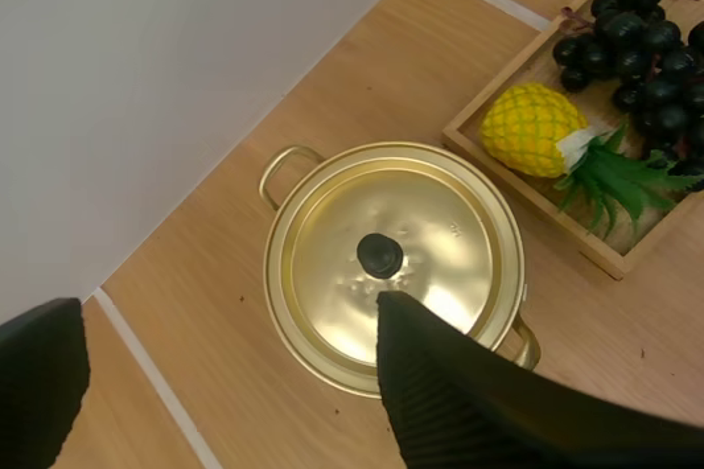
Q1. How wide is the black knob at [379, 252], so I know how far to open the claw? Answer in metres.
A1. 0.031 metres

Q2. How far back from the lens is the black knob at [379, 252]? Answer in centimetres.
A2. 31.7 centimetres

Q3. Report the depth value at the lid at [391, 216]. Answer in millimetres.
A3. 349 millimetres

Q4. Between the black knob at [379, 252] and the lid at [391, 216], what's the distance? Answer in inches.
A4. 1.6 inches

